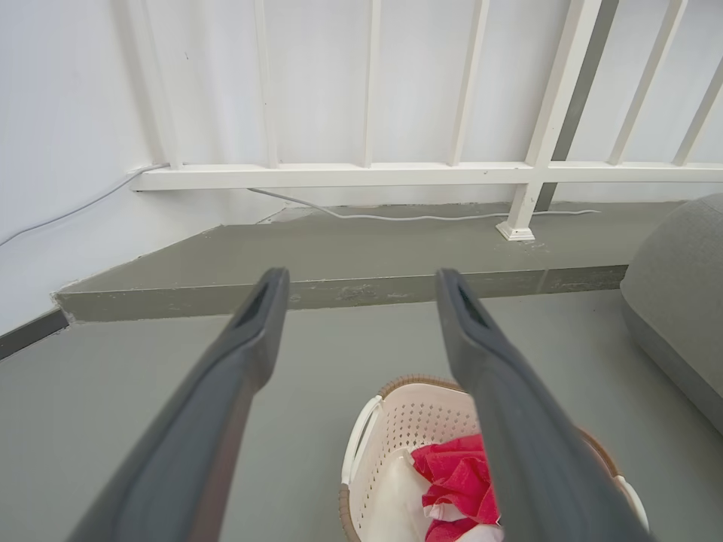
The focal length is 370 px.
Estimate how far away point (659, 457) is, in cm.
53.5
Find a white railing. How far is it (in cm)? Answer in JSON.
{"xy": [532, 172], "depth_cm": 81.6}
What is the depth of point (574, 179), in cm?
84.2
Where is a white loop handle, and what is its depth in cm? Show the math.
Position in the image: (354, 446)
Endpoints: (342, 483), (373, 397)
Apparent size = √((373 − 342)² + (483 − 397)²) = 91 px
Physical size ≈ 9.9 cm
Depth = focal length × physical size / apparent size = 370 × 9.9 / 91 = 40.3 cm
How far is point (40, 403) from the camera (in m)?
0.588
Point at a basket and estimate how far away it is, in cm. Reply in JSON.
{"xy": [421, 412], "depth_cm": 50.9}
